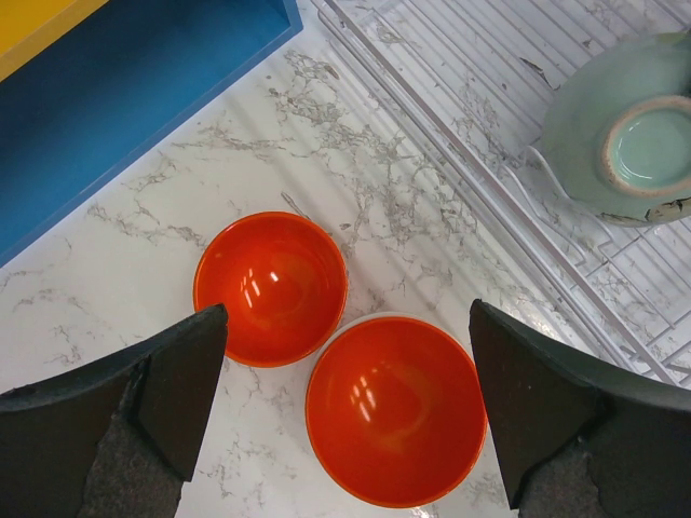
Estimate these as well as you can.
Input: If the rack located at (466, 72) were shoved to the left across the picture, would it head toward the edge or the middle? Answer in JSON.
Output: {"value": "the middle"}
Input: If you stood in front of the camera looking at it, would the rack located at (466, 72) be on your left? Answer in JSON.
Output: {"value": "yes"}
